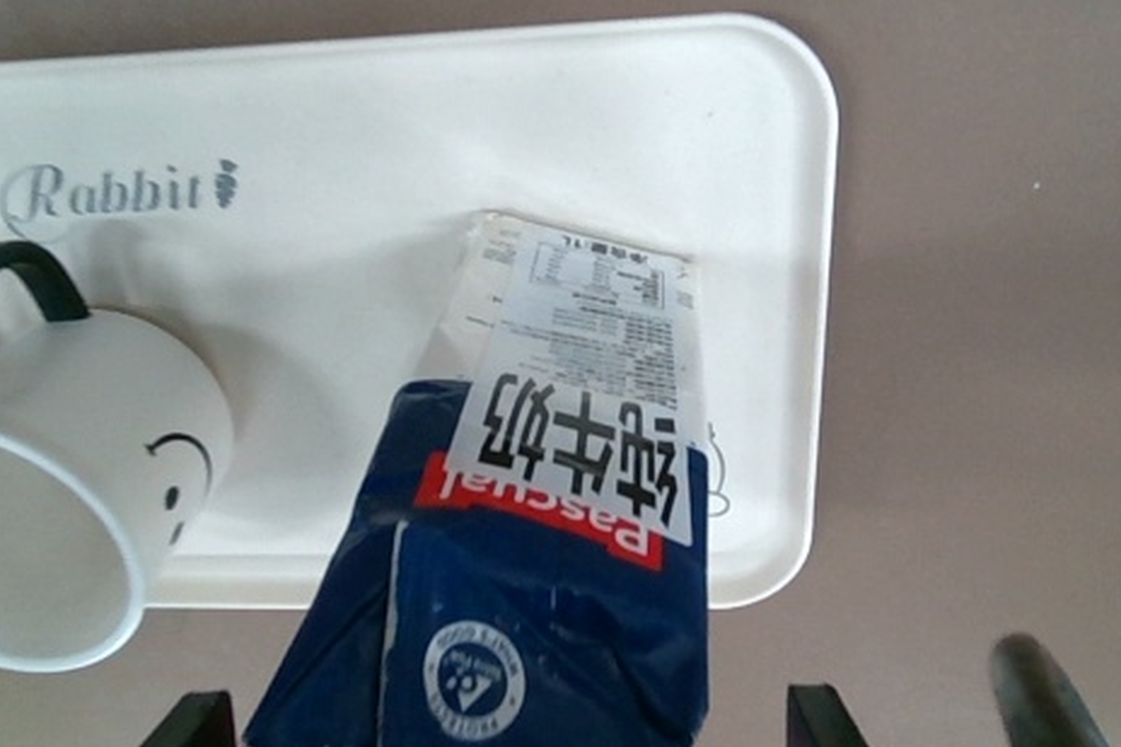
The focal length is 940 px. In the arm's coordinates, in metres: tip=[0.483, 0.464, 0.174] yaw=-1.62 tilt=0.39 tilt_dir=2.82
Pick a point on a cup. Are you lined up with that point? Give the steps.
Cup: at (27, 506)
Spot straight below the gripper: (512, 702)
Error right in the picture ≈ -0.186 m
Error up in the picture ≈ -0.060 m, ignoring height (the point only appears above the landing spot because of the viewpoint)
Picture right, in the arm's axes = (cos(yaw), sin(yaw)) = (cos(-1.62), sin(-1.62)) = (-0.049, -0.999)
Picture up, in the arm's axes = (-sin(yaw), cos(yaw)) = (0.999, -0.049)
Move = error right × picture right + error up × picture up = -0.186 × (-0.049, -0.999) + (-0.060) × (0.999, -0.049) = (-0.051, 0.189) m
Goal = tip + move = (0.483, 0.464) + (-0.051, 0.189) = (0.432, 0.653) m
Distance to move = √((-0.051)² + 0.189²) = 0.196 m
Lined up (within 0.02 m)? 0.196 ≥ 0.02, so no
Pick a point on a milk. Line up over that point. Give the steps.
Milk: at (523, 576)
Spot straight below the gripper: (512, 702)
Error right in the picture ≈ 0.001 m
Error up in the picture ≈ 0.022 m
Picture right, in the arm's axes = (cos(yaw), sin(yaw)) = (cos(-1.62), sin(-1.62)) = (-0.049, -0.999)
Picture up, in the arm's axes = (-sin(yaw), cos(yaw)) = (0.999, -0.049)
Move = error right × picture right + error up × picture up = 0.001 × (-0.049, -0.999) + 0.022 × (0.999, -0.049) = (0.022, -0.002) m
Goal = tip + move = (0.483, 0.464) + (0.022, -0.002) = (0.505, 0.462) m
Distance to move = √(0.022² + (-0.002)²) = 0.022 m
Lined up already (within 0.02 m)? 0.022 ≥ 0.02, so no
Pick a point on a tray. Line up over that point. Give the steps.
Tray: at (762, 114)
Spot straight below the gripper: (512, 702)
Error right in the picture ≈ 0.051 m
Error up in the picture ≈ 0.062 m
Picture right, in the arm's axes = (cos(yaw), sin(yaw)) = (cos(-1.62), sin(-1.62)) = (-0.049, -0.999)
Picture up, in the arm's axes = (-sin(yaw), cos(yaw)) = (0.999, -0.049)
Move = error right × picture right + error up × picture up = 0.051 × (-0.049, -0.999) + 0.062 × (0.999, -0.049) = (0.059, -0.054) m
Goal = tip + move = (0.483, 0.464) + (0.059, -0.054) = (0.542, 0.410) m
Distance to move = √(0.059² + (-0.054)²) = 0.080 m
Lined up already (within 0.02 m)? 0.080 ≥ 0.02, so no
